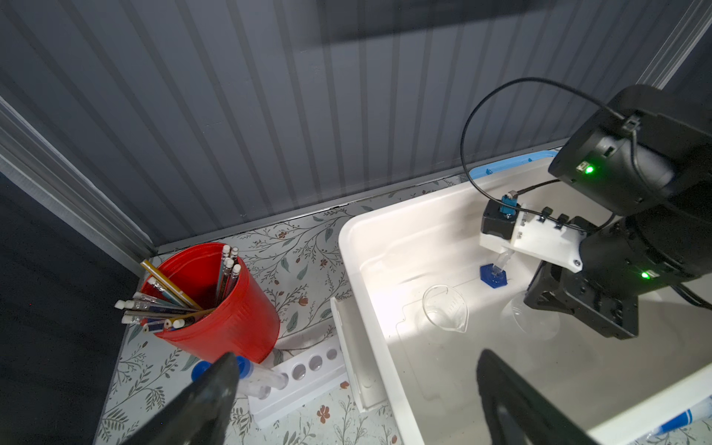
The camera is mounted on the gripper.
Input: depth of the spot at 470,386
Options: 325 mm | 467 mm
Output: 325 mm
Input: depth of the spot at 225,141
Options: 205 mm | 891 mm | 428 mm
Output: 428 mm
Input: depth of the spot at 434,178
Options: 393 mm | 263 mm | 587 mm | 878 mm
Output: 587 mm
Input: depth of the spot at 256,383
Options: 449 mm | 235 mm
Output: 235 mm
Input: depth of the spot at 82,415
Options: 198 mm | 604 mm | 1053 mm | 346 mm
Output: 346 mm
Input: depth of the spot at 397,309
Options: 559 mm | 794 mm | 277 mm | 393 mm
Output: 393 mm
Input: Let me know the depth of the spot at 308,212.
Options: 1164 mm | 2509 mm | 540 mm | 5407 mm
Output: 540 mm
